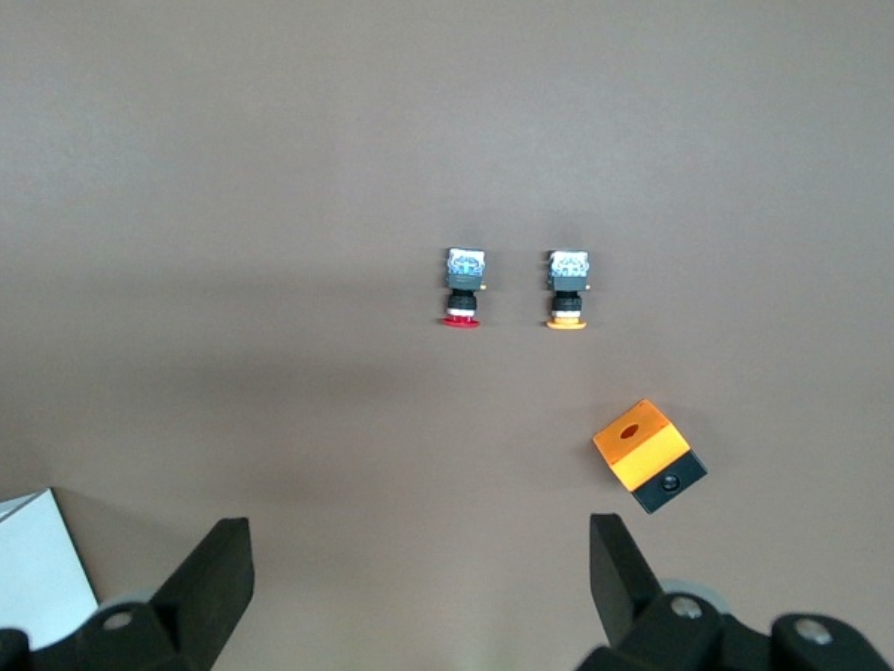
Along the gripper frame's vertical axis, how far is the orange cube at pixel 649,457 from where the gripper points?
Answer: down: 11.6 cm
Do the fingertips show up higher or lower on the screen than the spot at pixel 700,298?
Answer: lower
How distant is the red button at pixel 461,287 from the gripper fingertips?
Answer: about 40.6 cm
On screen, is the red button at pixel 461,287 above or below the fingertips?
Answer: above
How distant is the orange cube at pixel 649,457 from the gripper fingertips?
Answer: about 42.6 cm
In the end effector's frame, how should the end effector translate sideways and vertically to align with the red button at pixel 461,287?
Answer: right: 1.7 cm, up: 4.1 cm
